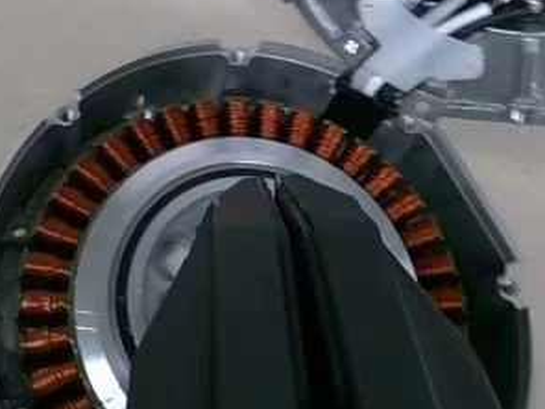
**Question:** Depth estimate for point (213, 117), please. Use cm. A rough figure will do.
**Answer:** 13 cm

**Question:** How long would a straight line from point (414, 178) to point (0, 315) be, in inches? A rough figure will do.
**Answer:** 3 in

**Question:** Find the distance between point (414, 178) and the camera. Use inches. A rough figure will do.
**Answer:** 5 in

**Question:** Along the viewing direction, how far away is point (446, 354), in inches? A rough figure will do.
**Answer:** 3 in

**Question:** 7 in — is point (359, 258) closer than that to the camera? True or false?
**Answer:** true

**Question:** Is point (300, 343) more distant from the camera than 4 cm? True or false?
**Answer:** true

